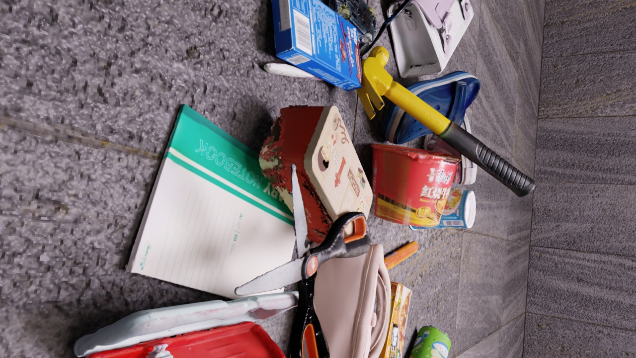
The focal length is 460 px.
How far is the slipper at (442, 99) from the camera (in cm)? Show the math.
Edges: (382, 122), (479, 90)
Real size across the line of sight ~ 17.1 cm
Apparent size = sqrt((479 - 382)**2 + (122 - 90)**2) = 102 px
Distance = focal length * real size / apparent size = 460 * 17.1 / 102 = 77.1 cm
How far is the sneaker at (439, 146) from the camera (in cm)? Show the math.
Edges: (435, 134), (462, 184)
Real size across the line of sight ~ 11.3 cm
Apparent size = sqrt((462 - 435)**2 + (184 - 134)**2) = 57 px
Distance = focal length * real size / apparent size = 460 * 11.3 / 57 = 91.2 cm
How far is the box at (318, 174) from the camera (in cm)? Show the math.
Edges: (281, 108), (331, 225)
Real size across the line of sight ~ 14.2 cm
Apparent size = sqrt((331 - 281)**2 + (225 - 108)**2) = 127 px
Distance = focal length * real size / apparent size = 460 * 14.2 / 127 = 51.4 cm
